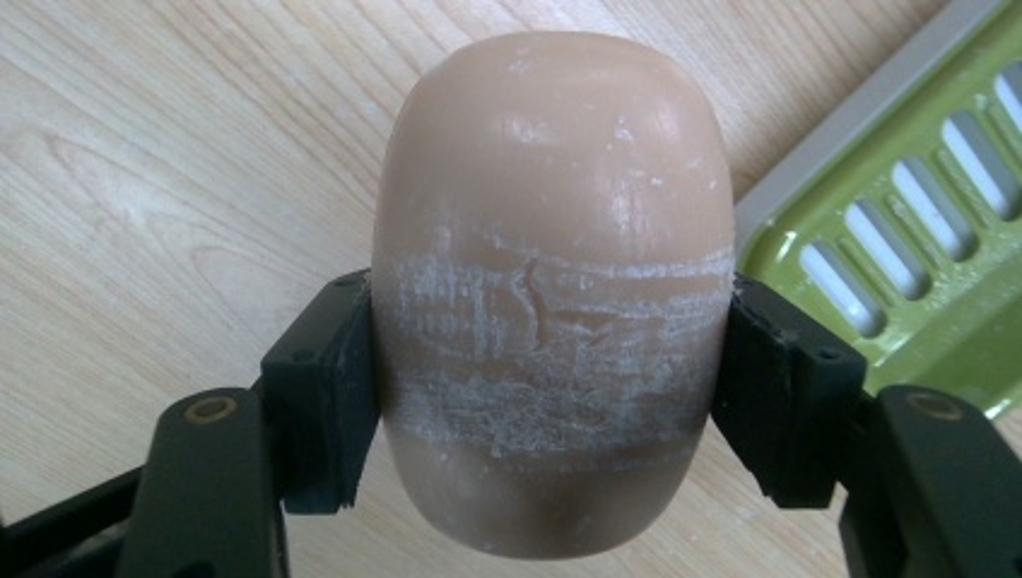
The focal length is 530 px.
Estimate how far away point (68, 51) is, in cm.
13.7
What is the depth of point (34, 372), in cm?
16.4
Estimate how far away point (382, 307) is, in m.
0.08
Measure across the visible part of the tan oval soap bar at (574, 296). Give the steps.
True size ≈ 5.3 cm
Opposite edges: (374, 296), (729, 296)
Size in pixels = 729 - 374 = 355 px
